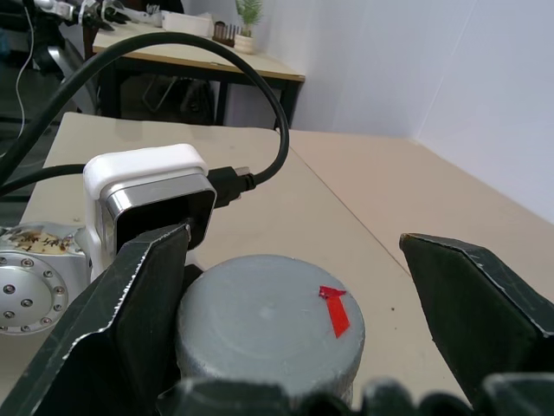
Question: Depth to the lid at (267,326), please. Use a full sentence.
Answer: Along the camera's viewing axis, the lid at (267,326) is 7.8 cm out.

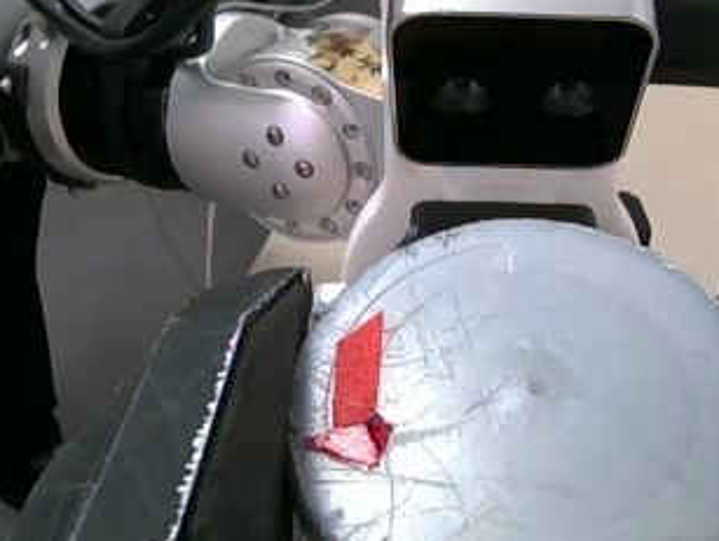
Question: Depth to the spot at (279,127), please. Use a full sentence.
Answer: Along the camera's viewing axis, the spot at (279,127) is 26.6 cm out.

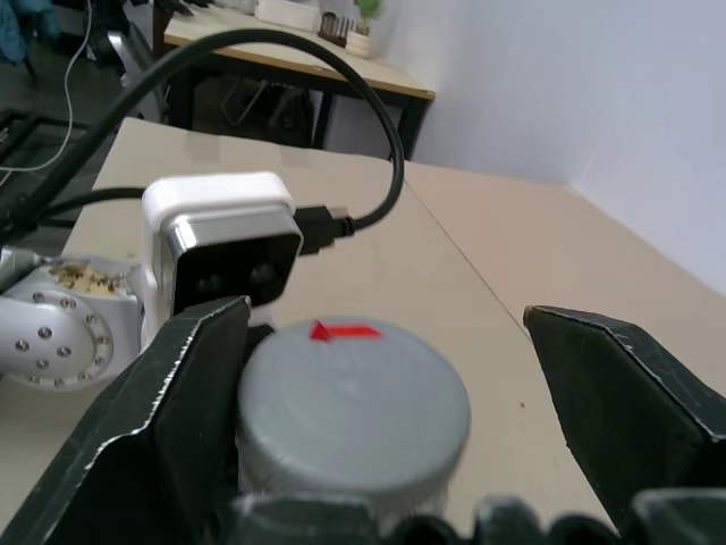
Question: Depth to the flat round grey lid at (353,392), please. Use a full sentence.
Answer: Along the camera's viewing axis, the flat round grey lid at (353,392) is 8.4 cm out.

